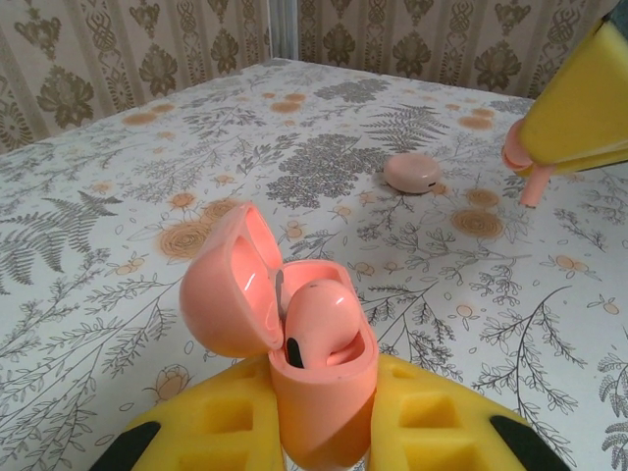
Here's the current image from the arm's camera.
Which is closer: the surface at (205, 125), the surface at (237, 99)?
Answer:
surface at (205, 125)
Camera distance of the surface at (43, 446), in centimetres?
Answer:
16.6
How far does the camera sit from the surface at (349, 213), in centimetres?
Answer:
30.8
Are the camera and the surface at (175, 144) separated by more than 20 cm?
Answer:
yes
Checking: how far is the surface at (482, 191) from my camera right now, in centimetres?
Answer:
33.5
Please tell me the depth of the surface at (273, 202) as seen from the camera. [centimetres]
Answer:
32.1
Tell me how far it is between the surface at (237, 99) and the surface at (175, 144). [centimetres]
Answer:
15.2
